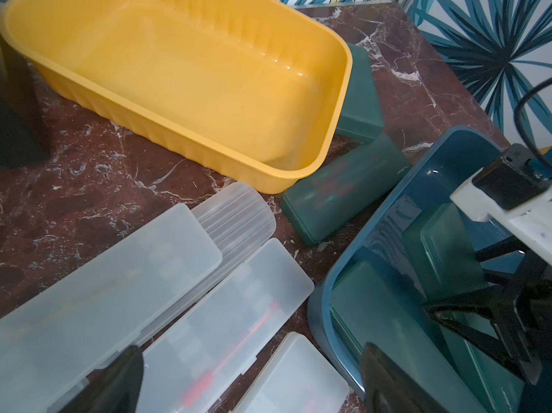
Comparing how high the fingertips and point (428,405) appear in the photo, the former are higher.
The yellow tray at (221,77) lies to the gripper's left.
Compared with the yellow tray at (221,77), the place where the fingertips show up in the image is lower.
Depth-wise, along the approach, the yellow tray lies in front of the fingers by 341 mm.
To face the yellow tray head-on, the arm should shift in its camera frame up.
